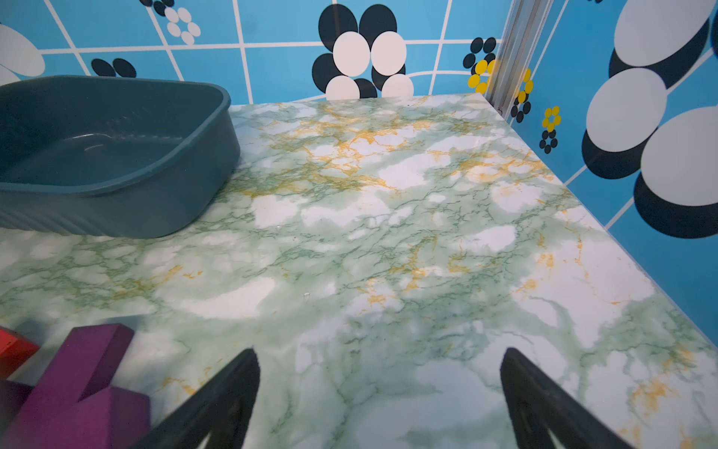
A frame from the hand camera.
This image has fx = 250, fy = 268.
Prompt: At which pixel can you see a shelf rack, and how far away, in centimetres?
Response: not in this picture

